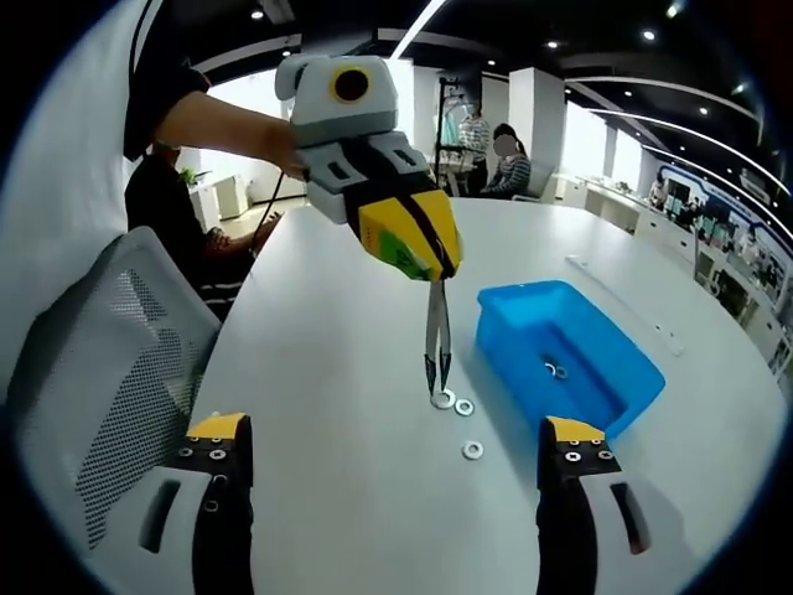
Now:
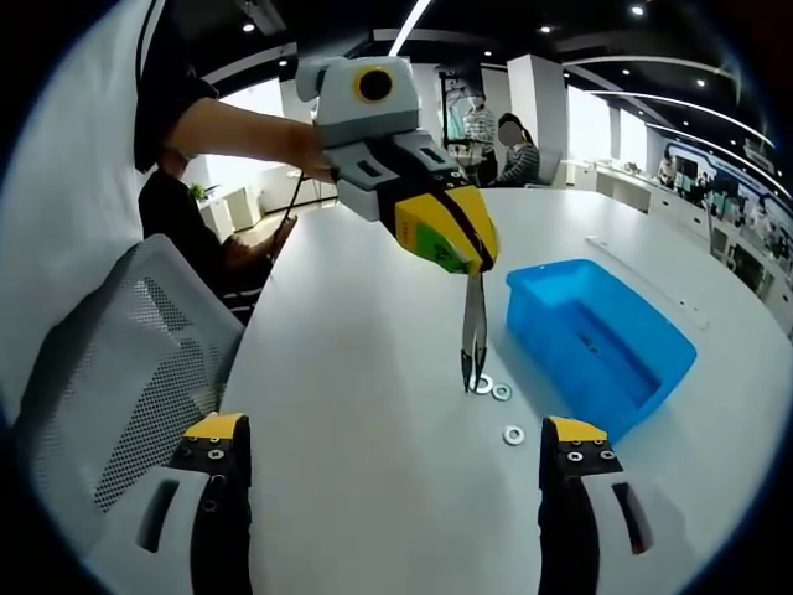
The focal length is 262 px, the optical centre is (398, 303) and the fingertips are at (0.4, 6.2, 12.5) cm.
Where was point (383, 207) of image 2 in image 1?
[349, 211]
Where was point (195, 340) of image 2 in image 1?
[173, 331]
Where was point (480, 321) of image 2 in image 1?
[442, 328]
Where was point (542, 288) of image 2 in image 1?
[513, 307]
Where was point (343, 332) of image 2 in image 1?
[317, 334]
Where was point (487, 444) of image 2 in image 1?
[447, 457]
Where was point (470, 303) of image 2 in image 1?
[432, 308]
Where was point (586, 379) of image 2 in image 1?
[548, 401]
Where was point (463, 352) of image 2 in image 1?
[427, 357]
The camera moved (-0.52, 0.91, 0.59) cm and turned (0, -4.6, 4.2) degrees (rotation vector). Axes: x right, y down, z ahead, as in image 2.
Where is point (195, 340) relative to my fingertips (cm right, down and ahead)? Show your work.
In image 1: (173, 331)
Lens distortion: too large to triangulate
Depth by eye ≈ 20.4 cm
Right of the camera ≈ -20.4 cm
Down from the camera ≈ 3.7 cm
From the fingertips = (right, down, depth) − fingertips = (-20.4, 3.7, 20.4) − (0.4, 6.2, 12.5) = (-20.8, -2.5, 7.9) cm
Between the fingers? no
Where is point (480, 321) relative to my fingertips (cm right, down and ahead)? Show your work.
In image 1: (442, 328)
Lens distortion: small
Corrected for the turn = (442, 328) rotated by (0, 4.6, -4.2) degrees = (466, 324)
Shift in x = 466 − 480 = -14 px
Pixels from centre = 466 − 398 = 68 px
Depth = (focal length × move right − pixels from centre × move ahead) ÷ shift = (262 × (-0.52) − 68 × 0.59) ÷ (-14) = (-136.24 − 40.12) ÷ (-14) = -176.36 ÷ (-14) = 12.6 cm
Right of the camera ≈ 4.1 cm
Down from the camera ≈ 0.9 cm
From the fingertips = (right, down, depth) − fingertips = (4.1, 0.9, 12.6) − (0.4, 6.2, 12.5) = (3.7, -5.3, 0.1) cm
Between the fingers? no
